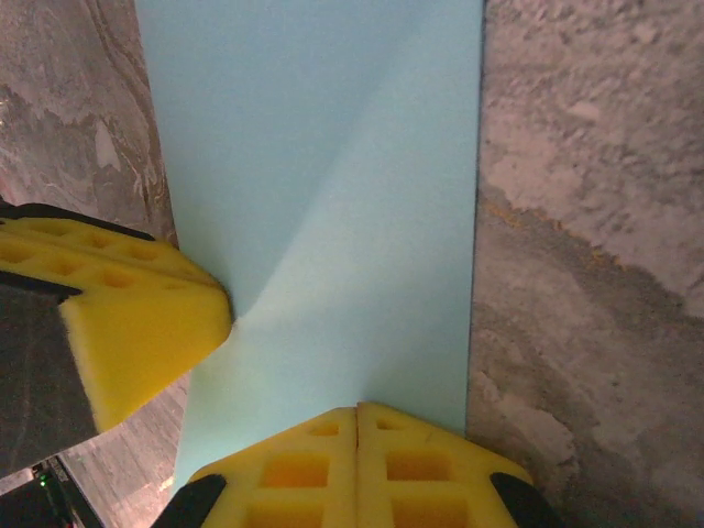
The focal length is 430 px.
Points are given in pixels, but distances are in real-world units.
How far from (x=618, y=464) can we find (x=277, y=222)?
0.077 meters

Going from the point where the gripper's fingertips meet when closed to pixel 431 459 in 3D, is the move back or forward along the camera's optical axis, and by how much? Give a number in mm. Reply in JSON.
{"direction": "back", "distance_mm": 22}

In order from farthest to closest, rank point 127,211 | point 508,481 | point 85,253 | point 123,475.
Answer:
point 123,475
point 127,211
point 85,253
point 508,481

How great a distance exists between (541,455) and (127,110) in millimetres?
149

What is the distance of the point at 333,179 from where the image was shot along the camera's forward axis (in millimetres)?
84

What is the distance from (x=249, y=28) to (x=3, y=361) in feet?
0.289

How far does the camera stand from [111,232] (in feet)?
0.423

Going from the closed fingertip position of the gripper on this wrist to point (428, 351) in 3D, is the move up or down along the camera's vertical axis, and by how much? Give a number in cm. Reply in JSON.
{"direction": "up", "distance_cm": 2.0}

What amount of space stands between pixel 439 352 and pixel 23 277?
0.089 metres

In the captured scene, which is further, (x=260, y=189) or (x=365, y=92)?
(x=260, y=189)

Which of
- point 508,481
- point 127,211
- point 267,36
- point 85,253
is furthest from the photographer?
point 127,211

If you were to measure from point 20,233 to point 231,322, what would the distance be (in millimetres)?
58

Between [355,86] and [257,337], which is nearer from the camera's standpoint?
[355,86]

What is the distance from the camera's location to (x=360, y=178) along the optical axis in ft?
0.260

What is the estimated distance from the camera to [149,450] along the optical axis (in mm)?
211

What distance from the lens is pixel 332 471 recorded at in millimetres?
65

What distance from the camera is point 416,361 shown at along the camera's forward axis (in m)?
0.081

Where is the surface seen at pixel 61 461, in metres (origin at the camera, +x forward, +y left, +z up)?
(0.420, 0.289, -0.195)

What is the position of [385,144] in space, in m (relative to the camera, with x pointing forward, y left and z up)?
(0.074, -0.005, 0.021)

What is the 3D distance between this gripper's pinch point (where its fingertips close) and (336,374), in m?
0.012

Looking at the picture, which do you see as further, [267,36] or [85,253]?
[85,253]

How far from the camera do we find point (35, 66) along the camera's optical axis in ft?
0.617

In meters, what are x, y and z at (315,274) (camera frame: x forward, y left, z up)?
(0.094, 0.008, -0.002)

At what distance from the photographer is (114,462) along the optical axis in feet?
0.882

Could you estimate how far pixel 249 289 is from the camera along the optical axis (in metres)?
0.114

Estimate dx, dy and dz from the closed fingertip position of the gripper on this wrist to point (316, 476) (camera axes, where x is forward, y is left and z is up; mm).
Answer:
(-21, 7, 0)

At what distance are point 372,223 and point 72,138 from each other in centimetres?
16.4
